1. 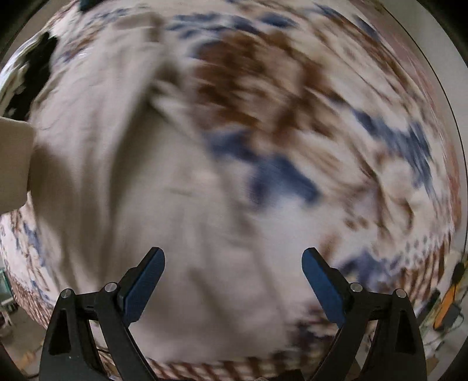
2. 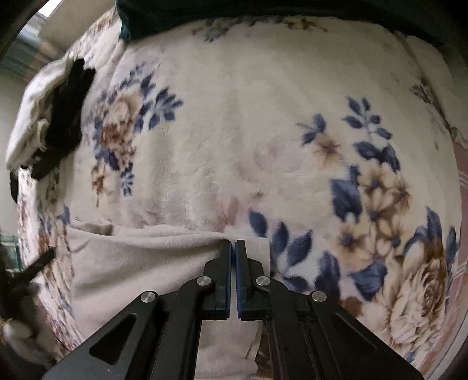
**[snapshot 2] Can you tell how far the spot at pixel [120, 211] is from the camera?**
That's 0.187 m.

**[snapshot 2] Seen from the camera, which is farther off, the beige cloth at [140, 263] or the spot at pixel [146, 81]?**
The spot at pixel [146, 81], it's more distant.

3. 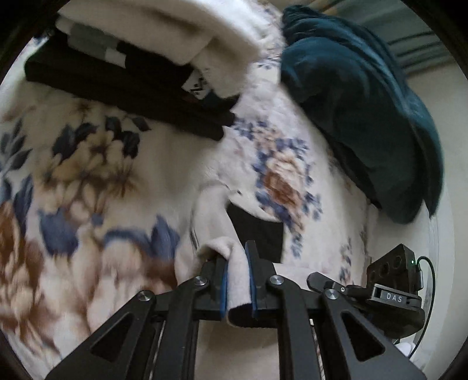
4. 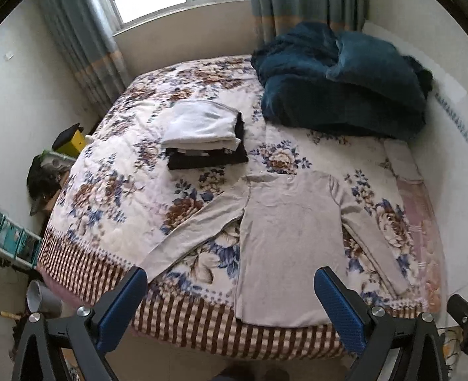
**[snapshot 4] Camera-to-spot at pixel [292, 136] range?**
The spot at pixel [292, 136] sits about 0.749 m away.

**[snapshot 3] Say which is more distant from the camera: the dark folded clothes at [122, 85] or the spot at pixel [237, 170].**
That would be the spot at pixel [237, 170].

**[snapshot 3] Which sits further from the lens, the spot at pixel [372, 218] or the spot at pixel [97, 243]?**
The spot at pixel [372, 218], by depth.

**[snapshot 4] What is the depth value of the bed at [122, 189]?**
It's about 0.706 m away.

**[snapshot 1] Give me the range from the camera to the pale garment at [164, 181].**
Approximately 0.183 m.

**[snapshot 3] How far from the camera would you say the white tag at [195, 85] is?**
The white tag at [195, 85] sits about 0.132 m away.

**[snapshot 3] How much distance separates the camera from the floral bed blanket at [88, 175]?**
That's 0.119 m.

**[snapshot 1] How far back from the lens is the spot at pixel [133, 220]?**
The depth is 0.178 m.

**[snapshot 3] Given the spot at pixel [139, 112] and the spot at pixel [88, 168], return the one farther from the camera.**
It's the spot at pixel [139, 112].

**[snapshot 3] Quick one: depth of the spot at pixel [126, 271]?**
I'd estimate 0.127 m.

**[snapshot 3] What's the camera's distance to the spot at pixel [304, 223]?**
Around 0.280 m.

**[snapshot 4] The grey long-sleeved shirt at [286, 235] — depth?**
0.539 m, roughly.

